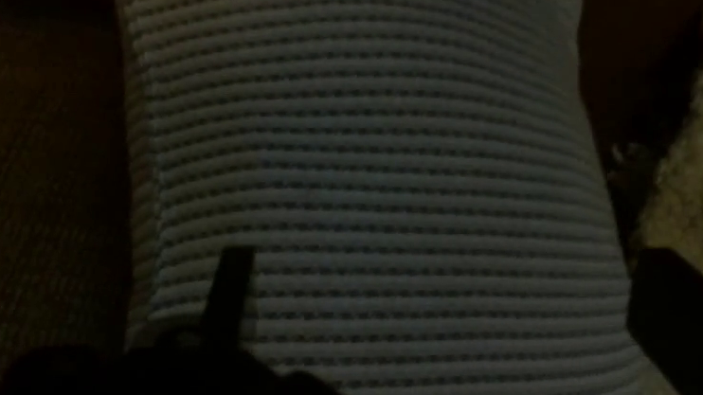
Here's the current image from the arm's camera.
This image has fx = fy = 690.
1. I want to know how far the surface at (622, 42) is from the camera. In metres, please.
0.62 m.
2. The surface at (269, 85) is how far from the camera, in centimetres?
25 cm.
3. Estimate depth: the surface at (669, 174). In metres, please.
0.58 m.
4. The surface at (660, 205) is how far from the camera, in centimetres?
58 cm.
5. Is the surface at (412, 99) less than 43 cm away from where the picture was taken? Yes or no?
Yes.
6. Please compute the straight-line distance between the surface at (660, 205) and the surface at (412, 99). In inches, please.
16 in.
